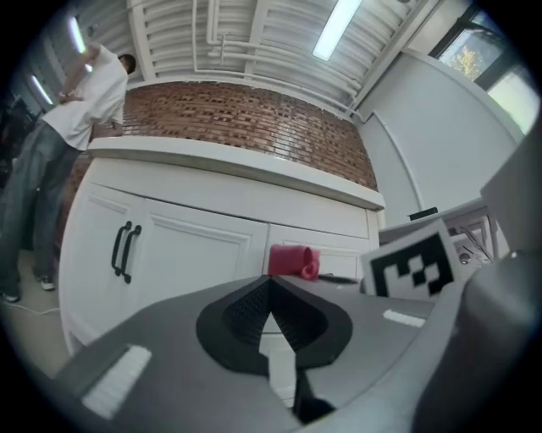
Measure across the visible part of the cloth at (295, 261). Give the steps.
Actual size ≈ 7.3 cm
Endpoints: (269, 258), (318, 264)
Size in pixels = √((318 − 269)² + (264 − 258)²) = 49 px
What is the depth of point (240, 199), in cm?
26.4
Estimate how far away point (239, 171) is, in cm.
26.2
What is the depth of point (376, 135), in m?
1.192
